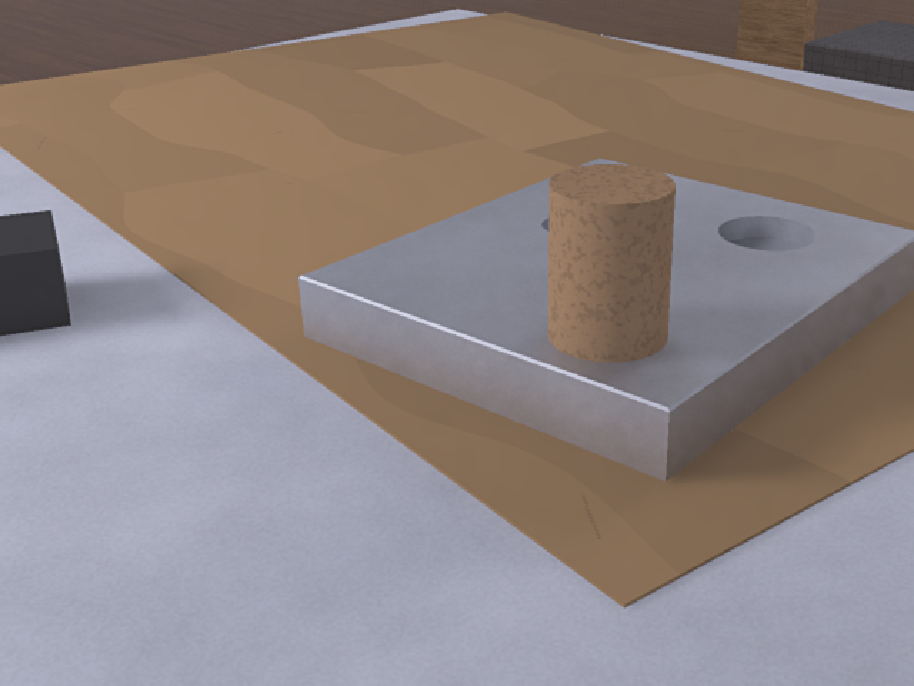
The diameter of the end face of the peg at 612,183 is 2.4 cm.
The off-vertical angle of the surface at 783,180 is 90 deg.
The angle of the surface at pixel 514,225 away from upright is 90 deg.
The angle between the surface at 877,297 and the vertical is 0 deg.
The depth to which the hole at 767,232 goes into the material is 0.6 cm.
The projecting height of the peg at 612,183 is 3.1 cm.
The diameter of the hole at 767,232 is 2.4 cm.
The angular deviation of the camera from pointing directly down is 64 deg.
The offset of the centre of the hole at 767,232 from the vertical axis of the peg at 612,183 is 7.1 cm.
